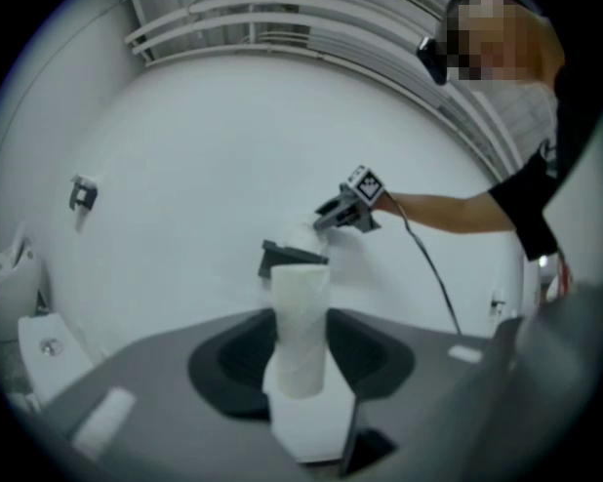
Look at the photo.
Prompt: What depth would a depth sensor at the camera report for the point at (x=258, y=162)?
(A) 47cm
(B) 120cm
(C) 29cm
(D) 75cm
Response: A

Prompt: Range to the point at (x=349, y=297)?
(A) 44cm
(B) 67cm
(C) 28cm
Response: A

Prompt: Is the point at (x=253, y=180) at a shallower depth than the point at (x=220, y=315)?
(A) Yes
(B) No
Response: B

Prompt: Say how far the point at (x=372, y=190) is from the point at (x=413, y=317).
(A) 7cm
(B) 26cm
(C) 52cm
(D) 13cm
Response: C

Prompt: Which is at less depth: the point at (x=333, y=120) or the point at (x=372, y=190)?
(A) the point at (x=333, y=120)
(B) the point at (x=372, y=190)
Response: B

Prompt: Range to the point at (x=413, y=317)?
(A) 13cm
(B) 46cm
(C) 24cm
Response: B

